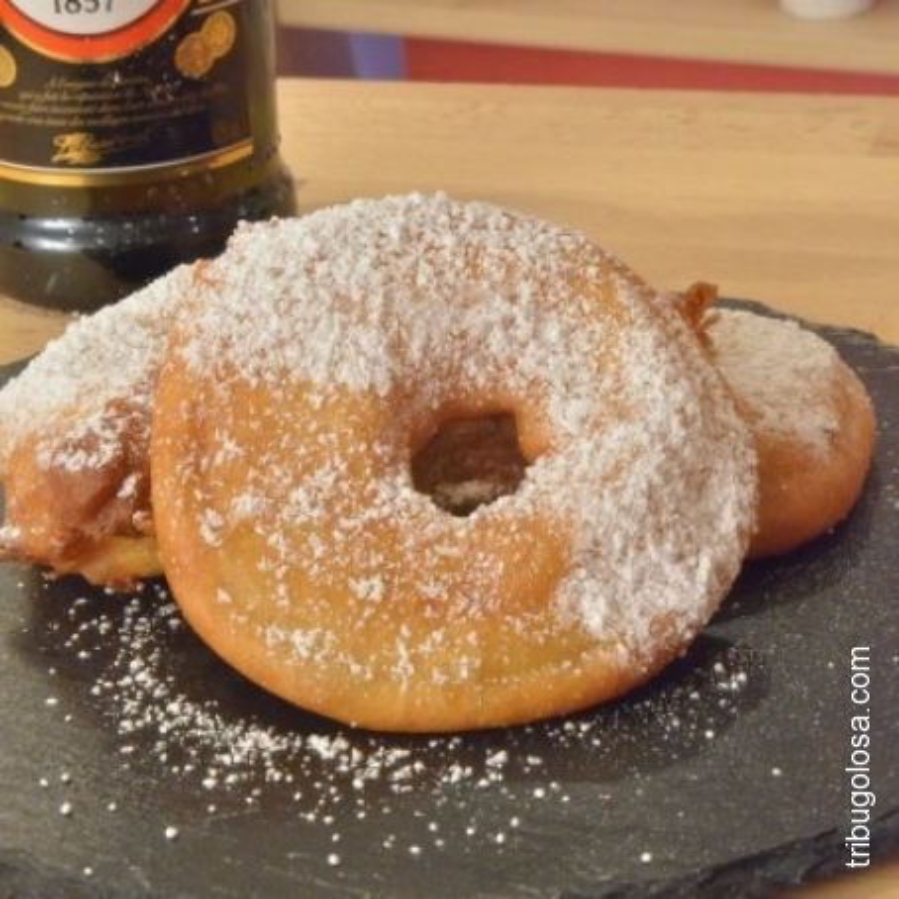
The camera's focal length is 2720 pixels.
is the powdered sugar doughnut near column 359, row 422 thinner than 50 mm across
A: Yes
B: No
B: No

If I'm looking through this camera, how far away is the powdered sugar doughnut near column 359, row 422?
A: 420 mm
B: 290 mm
A: 420 mm

